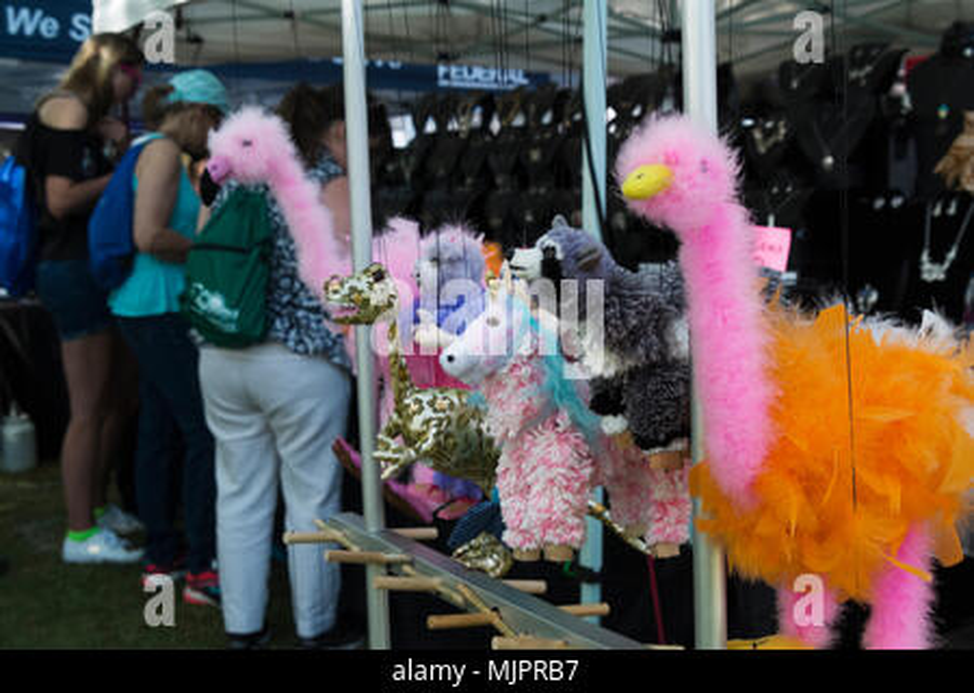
Could you estimate how far the blue baseball cap near [198, 89] is from the camera (feet)? Tell me briefly.
14.0 feet.
Depth estimate for the green backpack near [230, 273], please. Report lengths in feet. Tell me briefly.
12.6 feet from the camera.
Is the person in background near [282, 427] more distant from the camera than 10 feet?
yes
Is the woman with blonde hair near [72, 286] set back farther from the camera than the point at [312, 464]?
yes
hey which is further back, the point at [126, 557] or the woman wearing cap near [169, 334]
Tell me briefly.
I think the point at [126, 557].
